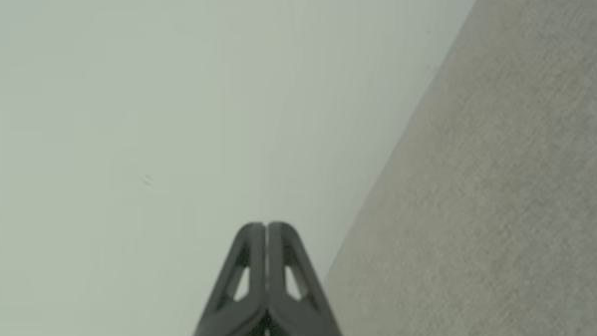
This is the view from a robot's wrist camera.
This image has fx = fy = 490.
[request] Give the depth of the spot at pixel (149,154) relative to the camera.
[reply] 68.6 cm.
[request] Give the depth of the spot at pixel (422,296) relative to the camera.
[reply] 30.6 cm.
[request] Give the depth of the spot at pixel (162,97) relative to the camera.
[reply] 64.2 cm.
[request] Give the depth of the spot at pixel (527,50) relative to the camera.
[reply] 27.8 cm.
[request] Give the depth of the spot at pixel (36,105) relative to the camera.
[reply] 65.5 cm.
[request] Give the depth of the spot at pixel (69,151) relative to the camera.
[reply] 69.0 cm.
